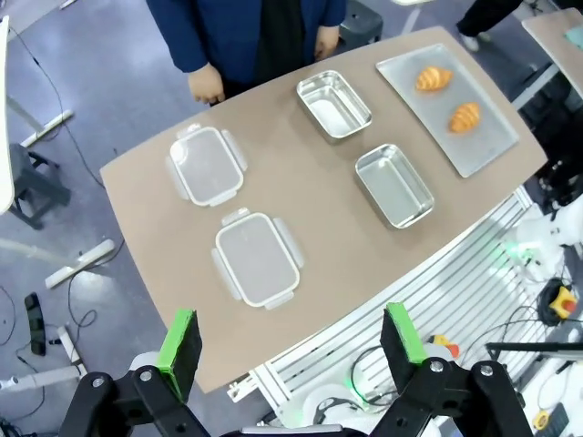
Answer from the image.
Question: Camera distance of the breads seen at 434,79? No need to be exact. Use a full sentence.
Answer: Looking through the camera, the breads seen at 434,79 are about 823 mm away.

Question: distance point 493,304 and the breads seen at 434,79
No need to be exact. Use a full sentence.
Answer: Between point 493,304 and the breads seen at 434,79, the distance is 686 mm.

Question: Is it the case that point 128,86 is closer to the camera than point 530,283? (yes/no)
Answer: No

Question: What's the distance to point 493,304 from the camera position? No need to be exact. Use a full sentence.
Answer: Measured from the camera, point 493,304 is 848 mm away.

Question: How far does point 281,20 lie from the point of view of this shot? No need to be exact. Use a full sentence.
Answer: Measured from the camera, point 281,20 is 695 mm away.

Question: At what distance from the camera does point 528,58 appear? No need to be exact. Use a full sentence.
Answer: The camera is separated from point 528,58 by 2194 mm.

